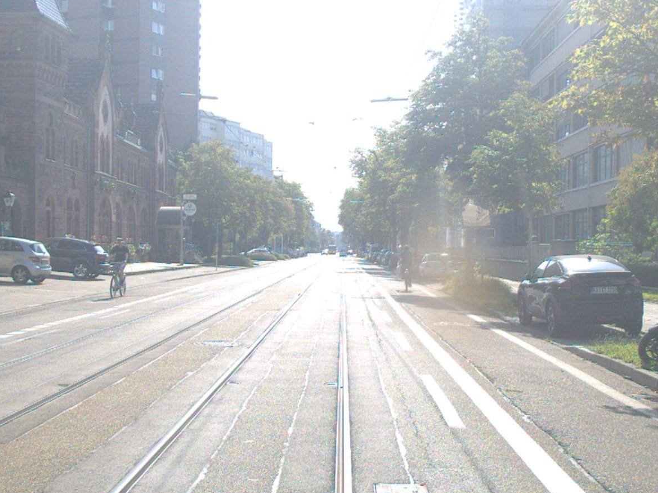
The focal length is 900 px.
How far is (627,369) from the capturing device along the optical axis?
41.1ft

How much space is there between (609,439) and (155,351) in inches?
302

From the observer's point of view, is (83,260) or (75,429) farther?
(83,260)

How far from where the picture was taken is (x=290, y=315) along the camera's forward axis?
20.8 metres

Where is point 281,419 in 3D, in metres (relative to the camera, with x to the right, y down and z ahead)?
(-0.42, 1.48, 8.07)

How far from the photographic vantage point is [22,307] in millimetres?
23949

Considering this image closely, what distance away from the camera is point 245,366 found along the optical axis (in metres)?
11.8

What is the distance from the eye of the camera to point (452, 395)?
9.63 m

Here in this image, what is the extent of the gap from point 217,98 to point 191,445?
1320 inches

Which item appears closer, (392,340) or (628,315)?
(392,340)

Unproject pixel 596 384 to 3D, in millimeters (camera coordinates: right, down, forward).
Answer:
(3298, 1621, 11053)

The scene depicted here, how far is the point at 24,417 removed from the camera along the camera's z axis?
8.26m

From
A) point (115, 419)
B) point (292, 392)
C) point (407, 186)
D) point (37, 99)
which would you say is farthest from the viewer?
point (407, 186)

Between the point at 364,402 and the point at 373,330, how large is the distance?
27.5 ft

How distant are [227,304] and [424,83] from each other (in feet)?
47.1

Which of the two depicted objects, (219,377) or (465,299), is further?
(465,299)

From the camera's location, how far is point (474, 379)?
1097cm

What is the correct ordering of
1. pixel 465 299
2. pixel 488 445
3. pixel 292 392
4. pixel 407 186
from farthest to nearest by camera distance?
pixel 407 186 > pixel 465 299 > pixel 292 392 > pixel 488 445

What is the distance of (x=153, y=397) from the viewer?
9.34 m

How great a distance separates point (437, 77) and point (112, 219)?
29.0 m

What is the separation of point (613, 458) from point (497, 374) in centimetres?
451

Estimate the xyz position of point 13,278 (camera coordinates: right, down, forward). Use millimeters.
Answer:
(-12783, 1213, 36796)

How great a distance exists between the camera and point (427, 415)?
848 cm
